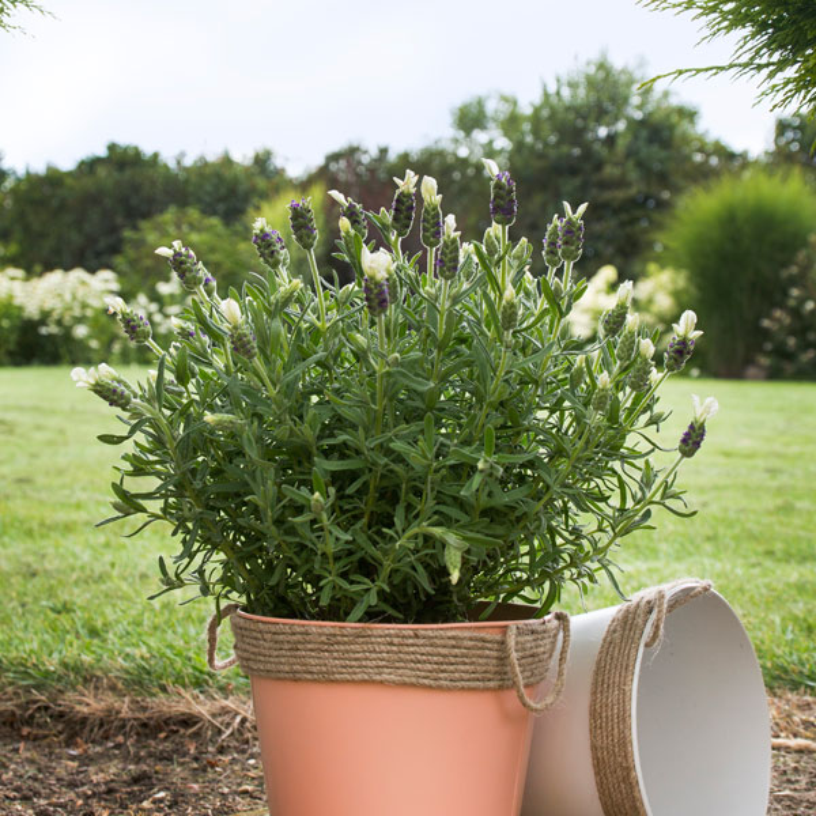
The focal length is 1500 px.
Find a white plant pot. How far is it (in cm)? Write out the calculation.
Pixel: (664, 721)
Endpoints: (525, 789), (759, 675)
Size in pixels = √((759 − 525)² + (789 − 675)²) = 260 px
Physical size ≈ 19.3 cm
Distance = focal length × physical size ÷ size in pixels = 1500 × 19.3 ÷ 260 = 111.3 cm
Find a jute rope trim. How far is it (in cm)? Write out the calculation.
Pixel: (400, 653)
Endpoints: (207, 645), (566, 661)
Size in pixels = √((566 − 207)² + (661 − 645)²) = 359 px
Physical size ≈ 22.4 cm
Distance = focal length × physical size ÷ size in pixels = 1500 × 22.4 ÷ 359 = 93.6 cm
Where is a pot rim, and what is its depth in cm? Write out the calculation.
Pixel: (396, 626)
Endpoints: (238, 615), (543, 620)
Size in pixels = √((543 − 238)² + (620 − 615)²) = 305 px
Physical size ≈ 19.1 cm
Distance = focal length × physical size ÷ size in pixels = 1500 × 19.1 ÷ 305 = 93.9 cm
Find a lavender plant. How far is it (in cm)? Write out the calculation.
Pixel: (395, 422)
Endpoints: (101, 438), (710, 405)
Size in pixels = √((710 − 101)² + (438 − 405)²) = 610 px
Physical size ≈ 38.7 cm
Distance = focal length × physical size ÷ size in pixels = 1500 × 38.7 ÷ 610 = 95.2 cm
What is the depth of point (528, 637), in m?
0.96
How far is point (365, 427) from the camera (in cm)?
92.2
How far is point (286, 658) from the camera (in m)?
0.94
